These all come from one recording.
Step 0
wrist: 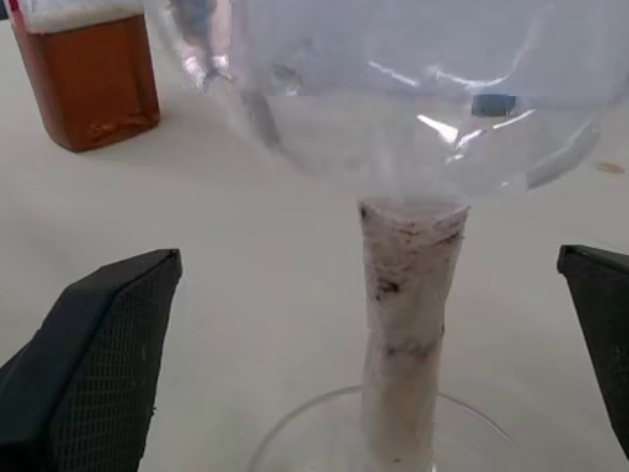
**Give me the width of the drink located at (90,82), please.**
2 in

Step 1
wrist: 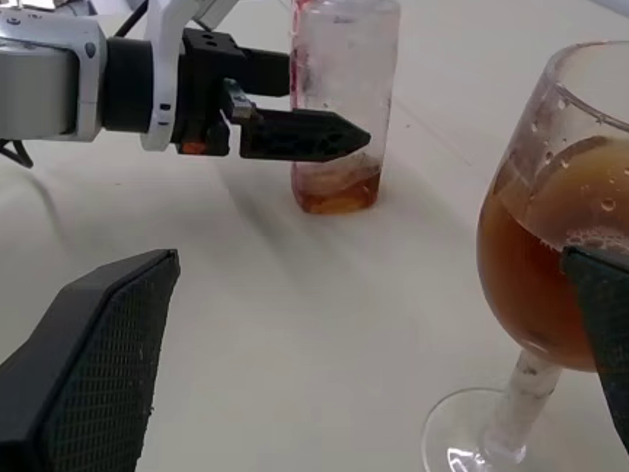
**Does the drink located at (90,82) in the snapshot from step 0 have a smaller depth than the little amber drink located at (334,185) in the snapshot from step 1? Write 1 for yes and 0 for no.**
1

